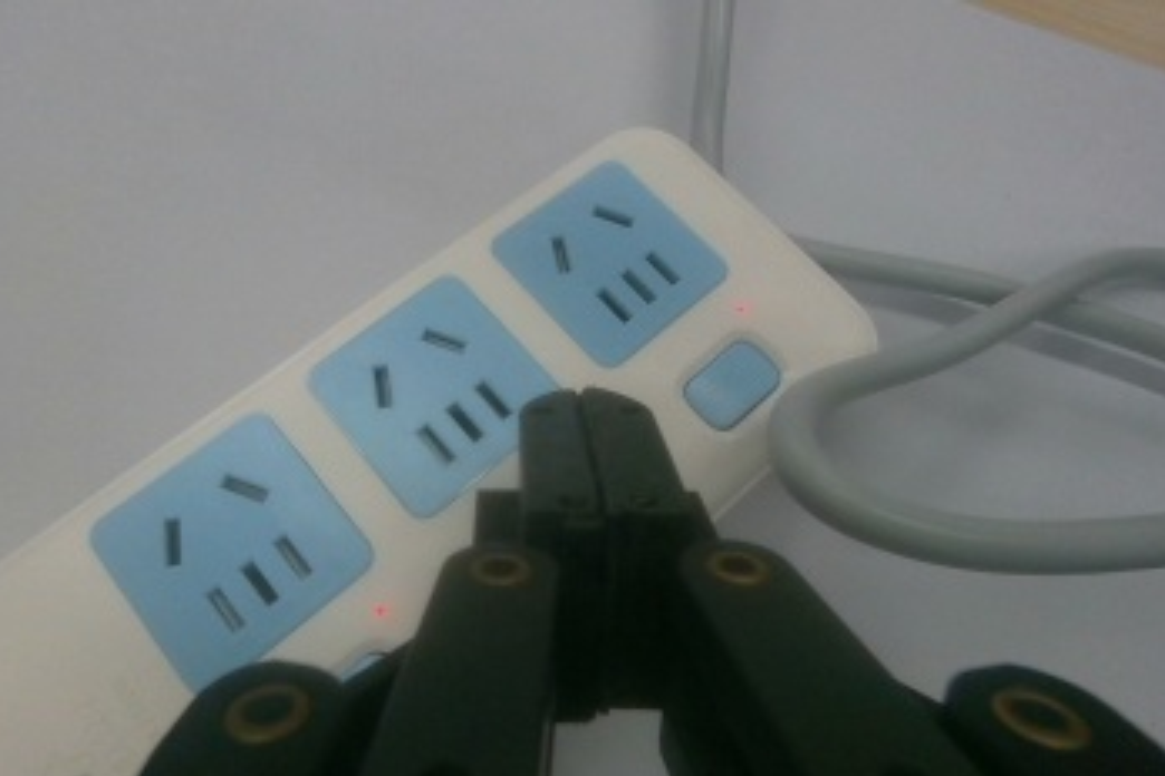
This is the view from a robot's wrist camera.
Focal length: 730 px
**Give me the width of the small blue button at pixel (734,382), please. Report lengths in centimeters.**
Something like 1.1 centimeters.

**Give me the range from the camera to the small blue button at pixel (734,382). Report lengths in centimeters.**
Depth: 13.0 centimeters.

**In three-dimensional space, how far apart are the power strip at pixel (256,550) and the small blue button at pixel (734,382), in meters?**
They're about 0.086 meters apart.

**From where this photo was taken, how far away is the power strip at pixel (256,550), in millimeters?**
Depth: 115 millimeters.

